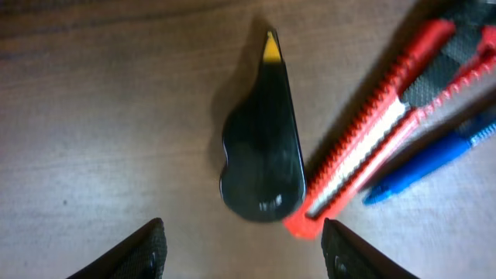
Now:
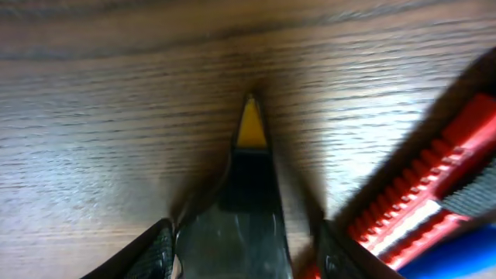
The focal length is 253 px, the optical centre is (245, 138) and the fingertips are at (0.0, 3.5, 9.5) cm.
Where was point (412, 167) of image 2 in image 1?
[385, 79]
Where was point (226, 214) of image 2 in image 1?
[256, 112]
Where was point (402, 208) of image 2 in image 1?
[377, 109]
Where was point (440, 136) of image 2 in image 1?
[401, 53]
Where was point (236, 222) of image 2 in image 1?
[262, 118]
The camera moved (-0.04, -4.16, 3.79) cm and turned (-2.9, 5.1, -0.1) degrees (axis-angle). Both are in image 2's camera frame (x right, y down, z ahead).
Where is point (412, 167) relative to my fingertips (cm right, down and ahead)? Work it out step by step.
In image 1: (385, 79)
Lens distortion: small
With the camera's turn undone = (385, 79) rotated by (2.9, -5.1, 0.1) degrees = (359, 68)
Parallax in y = 68 − 167 = -99 px
Pixels from centre = 68 − 138 = -70 px
Depth = (focal length × move down − pixels from centre × move ahead) / parallax = (253 × (-4.16) − (-70) × 3.79) / (-99) = (-1052.48 − (-265.3)) / (-99) = -787.18 / (-99) = 8.0 cm
Right of the camera = (x − centre x) × depth / focal length = (412 − 245) × 8.0 / 253 = 5.3 cm
Down from the camera = (y − centre y) × depth / focal length = (167 − 138) × 8.0 / 253 = 0.9 cm
Offset = (right, down, depth) − fingertips = (5.3, 0.9, 8.0) − (0.0, 3.5, 9.5) = (5.3, -2.6, -1.5) cm
Would the fingertips close on that exact spot? no
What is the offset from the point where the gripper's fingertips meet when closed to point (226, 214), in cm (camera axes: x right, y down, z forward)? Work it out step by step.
In image 1: (256, 112)
Lens distortion: small
With the camera's turn undone = (256, 112) rotated by (2.9, -5.1, 0.1) degrees = (234, 99)
Parallax in y = 99 − 214 = -115 px
Pixels from centre = 99 − 138 = -39 px
Depth = (focal length × move down − pixels from centre × move ahead) / parallax = (253 × (-4.16) − (-39) × 3.79) / (-115) = (-1052.48 − (-147.81)) / (-115) = -904.67 / (-115) = 7.9 cm
Right of the camera = (x − centre x) × depth / focal length = (226 − 245) × 7.9 / 253 = -0.6 cm
Down from the camera = (y − centre y) × depth / focal length = (214 − 138) × 7.9 / 253 = 2.4 cm
Offset = (right, down, depth) − fingertips = (-0.6, 2.4, 7.9) − (0.0, 3.5, 9.5) = (-0.6, -1.1, -1.6) cm
Would the fingertips close on that exact spot? maybe
